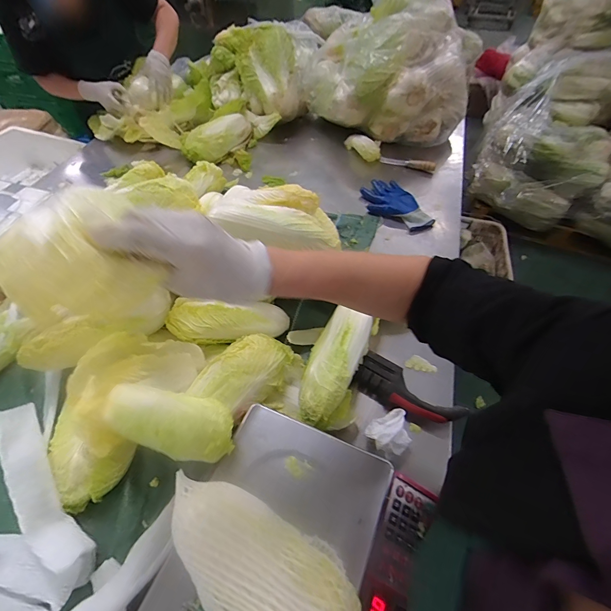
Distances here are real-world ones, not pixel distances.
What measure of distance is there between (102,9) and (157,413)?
1.41 meters

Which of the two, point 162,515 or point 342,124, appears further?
point 342,124

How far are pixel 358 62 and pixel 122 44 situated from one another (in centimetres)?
87.3

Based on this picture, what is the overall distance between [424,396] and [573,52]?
2.16m

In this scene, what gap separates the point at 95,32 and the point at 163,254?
4.689ft

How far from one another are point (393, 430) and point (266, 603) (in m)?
0.30

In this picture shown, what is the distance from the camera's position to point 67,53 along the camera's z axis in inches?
44.97

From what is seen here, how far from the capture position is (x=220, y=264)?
24.4 centimetres

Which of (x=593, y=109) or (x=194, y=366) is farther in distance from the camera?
(x=593, y=109)

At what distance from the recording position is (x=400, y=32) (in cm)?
98.3

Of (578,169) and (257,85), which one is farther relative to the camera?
(578,169)

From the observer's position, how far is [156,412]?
0.42 metres

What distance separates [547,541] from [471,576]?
0.190ft

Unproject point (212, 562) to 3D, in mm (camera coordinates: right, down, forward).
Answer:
(-92, 255, 329)

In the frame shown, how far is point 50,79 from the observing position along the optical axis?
119.7cm

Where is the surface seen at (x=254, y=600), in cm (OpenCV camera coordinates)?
(-4.8, 27.5, 31.0)

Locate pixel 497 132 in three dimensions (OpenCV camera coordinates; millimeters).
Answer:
(999, -902, 1730)

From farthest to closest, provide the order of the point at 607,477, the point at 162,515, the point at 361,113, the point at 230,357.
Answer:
the point at 361,113 > the point at 230,357 > the point at 162,515 > the point at 607,477

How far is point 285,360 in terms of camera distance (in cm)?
60.4

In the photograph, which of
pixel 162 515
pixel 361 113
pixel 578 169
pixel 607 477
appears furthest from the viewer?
pixel 578 169

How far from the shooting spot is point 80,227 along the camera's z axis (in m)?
0.22

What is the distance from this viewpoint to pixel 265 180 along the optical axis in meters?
1.03

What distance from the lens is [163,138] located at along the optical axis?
1.04 metres
